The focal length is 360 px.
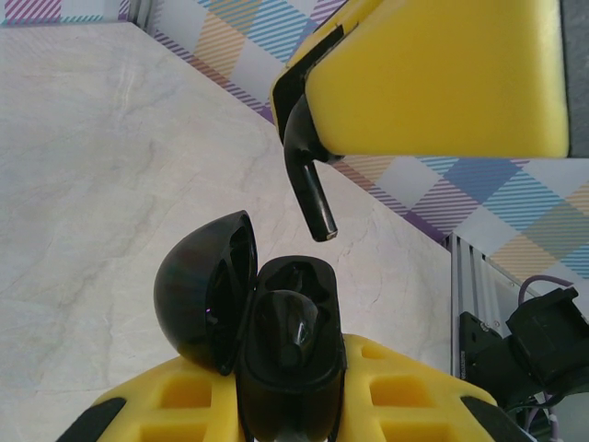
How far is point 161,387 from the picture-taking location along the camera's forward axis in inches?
2.52

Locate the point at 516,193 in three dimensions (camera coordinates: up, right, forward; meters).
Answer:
(0.049, 0.395, 0.622)

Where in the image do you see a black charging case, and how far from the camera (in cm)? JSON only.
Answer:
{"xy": [288, 295], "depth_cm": 7.1}

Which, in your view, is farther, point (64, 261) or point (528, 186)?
point (528, 186)

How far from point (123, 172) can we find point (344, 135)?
38.2 cm

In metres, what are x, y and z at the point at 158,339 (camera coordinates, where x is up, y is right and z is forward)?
(-0.094, -0.105, 0.289)

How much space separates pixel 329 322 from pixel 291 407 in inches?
0.75

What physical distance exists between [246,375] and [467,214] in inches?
27.38

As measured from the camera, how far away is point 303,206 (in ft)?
0.272

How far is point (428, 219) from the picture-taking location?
27.59 inches

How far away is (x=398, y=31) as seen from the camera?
0.174 feet

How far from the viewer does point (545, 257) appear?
656mm

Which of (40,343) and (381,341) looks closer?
(40,343)

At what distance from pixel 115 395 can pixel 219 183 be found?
0.408 metres

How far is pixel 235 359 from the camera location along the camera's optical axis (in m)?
0.069

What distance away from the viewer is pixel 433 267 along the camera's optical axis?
0.570 meters

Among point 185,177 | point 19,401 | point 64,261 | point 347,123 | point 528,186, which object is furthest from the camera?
point 528,186

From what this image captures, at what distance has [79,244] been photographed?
311 millimetres
